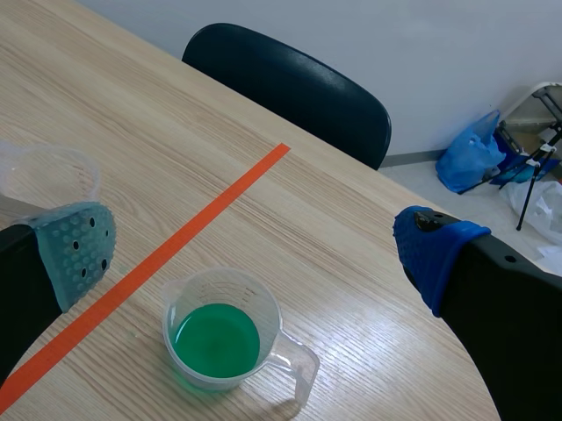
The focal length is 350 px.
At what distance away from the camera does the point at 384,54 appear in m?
1.220

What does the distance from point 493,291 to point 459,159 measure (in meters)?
1.905

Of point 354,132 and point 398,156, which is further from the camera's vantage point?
point 398,156

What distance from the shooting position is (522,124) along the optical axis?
1935 millimetres

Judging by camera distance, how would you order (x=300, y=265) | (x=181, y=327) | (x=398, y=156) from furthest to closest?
(x=398, y=156) > (x=300, y=265) > (x=181, y=327)

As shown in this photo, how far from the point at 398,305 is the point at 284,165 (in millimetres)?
259

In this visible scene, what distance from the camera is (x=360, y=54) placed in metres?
1.178

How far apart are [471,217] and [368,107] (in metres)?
1.427

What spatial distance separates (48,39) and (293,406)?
700 millimetres

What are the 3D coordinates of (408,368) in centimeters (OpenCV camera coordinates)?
(13.3, 17.5, 37.1)

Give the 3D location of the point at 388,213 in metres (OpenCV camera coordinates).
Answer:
(0.155, 0.007, 0.522)

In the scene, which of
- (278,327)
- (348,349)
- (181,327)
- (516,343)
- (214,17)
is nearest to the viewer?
(516,343)

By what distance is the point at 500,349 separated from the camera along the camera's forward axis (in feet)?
0.246

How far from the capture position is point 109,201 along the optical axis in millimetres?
414

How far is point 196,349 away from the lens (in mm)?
312

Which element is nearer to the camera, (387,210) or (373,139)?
(387,210)

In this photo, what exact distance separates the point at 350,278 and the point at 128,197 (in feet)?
0.963

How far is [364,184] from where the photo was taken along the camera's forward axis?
55.2 cm

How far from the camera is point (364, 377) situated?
353 mm

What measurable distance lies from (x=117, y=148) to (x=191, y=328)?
11.30 inches

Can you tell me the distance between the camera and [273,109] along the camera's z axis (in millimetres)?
648

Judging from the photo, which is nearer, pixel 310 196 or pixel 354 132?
pixel 310 196

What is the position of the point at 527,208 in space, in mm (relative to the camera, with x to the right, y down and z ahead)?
(1262, -3, 1776)
